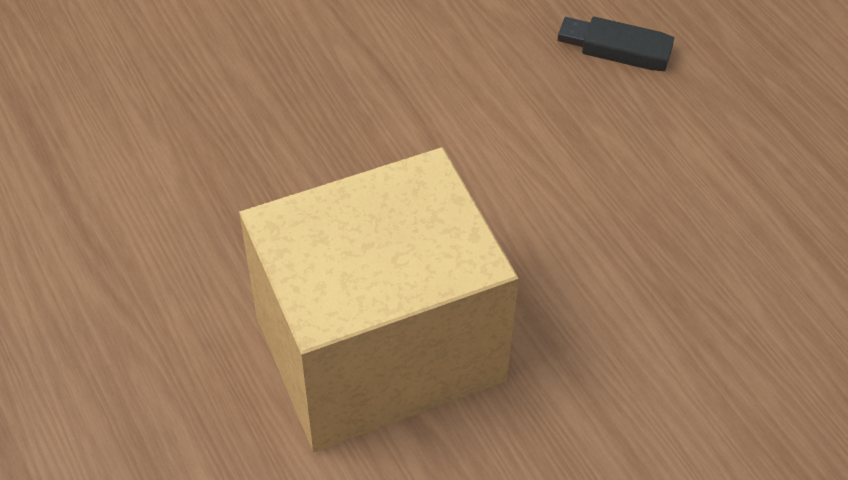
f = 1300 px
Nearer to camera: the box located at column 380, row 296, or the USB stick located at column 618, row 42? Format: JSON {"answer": "box"}
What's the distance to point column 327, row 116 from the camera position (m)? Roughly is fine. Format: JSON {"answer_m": 0.55}
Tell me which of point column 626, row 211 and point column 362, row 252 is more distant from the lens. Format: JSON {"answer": "point column 626, row 211"}
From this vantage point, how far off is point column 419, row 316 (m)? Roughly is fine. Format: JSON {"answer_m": 0.42}
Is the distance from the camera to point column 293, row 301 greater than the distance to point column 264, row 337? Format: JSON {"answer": false}
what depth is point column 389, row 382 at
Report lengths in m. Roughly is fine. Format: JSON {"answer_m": 0.44}
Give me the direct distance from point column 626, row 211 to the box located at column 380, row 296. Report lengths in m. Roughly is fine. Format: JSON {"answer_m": 0.15}
